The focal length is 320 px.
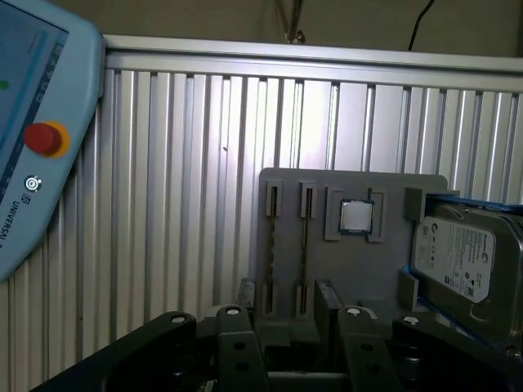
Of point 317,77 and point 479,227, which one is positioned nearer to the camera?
point 479,227

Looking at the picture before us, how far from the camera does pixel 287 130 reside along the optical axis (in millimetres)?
353

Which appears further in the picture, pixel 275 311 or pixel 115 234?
pixel 115 234

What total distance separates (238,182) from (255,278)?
11.1 centimetres

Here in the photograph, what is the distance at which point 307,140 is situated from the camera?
35.4 centimetres

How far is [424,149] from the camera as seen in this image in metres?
0.354

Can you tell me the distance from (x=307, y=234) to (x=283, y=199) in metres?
0.048

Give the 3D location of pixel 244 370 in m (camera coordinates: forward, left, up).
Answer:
(0.081, 0.004, -0.043)

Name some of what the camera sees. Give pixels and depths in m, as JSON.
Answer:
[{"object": "gray holder", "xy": [359, 270], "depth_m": 0.358}]

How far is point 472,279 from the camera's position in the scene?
254 mm

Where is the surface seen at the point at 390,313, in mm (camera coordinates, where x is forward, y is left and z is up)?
(361, -144, -128)

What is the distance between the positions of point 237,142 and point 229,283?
6.26 inches

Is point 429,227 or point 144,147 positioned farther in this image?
point 144,147

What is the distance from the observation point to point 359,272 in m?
0.358

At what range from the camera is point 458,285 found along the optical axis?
27.0cm

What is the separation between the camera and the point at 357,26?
1039 mm

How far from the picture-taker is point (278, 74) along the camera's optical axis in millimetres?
347

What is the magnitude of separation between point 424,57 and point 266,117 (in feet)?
0.593
